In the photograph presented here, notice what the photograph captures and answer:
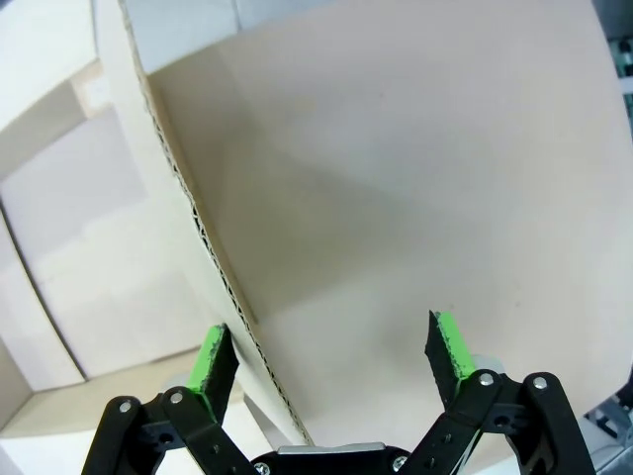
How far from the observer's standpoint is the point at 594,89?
274 millimetres

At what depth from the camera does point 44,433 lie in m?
0.242

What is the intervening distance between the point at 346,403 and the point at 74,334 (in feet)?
0.988

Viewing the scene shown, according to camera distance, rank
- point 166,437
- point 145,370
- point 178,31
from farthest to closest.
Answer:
point 145,370 > point 178,31 > point 166,437

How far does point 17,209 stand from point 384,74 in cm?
38.4

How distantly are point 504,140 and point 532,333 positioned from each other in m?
0.213

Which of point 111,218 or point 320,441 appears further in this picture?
point 320,441

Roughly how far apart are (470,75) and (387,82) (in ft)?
0.256

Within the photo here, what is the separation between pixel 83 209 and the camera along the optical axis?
0.933 feet

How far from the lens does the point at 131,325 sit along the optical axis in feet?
1.027

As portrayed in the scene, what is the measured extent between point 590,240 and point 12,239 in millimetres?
634

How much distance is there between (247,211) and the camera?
29.7 cm

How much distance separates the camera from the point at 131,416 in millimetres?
85

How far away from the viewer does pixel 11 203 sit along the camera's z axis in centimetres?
27.8

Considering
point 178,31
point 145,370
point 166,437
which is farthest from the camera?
point 145,370

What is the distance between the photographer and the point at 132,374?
31.5 cm

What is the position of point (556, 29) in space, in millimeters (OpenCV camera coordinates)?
(242, -219, 257)

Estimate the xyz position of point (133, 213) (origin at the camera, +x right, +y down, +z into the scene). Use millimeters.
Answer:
(-162, -28, 287)

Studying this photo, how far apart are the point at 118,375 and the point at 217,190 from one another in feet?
0.733

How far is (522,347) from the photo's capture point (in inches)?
13.56

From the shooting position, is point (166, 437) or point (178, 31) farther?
point (178, 31)

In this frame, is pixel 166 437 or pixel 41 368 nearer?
pixel 166 437

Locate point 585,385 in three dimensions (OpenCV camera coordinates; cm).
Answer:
(37.0, 19.3, 37.0)
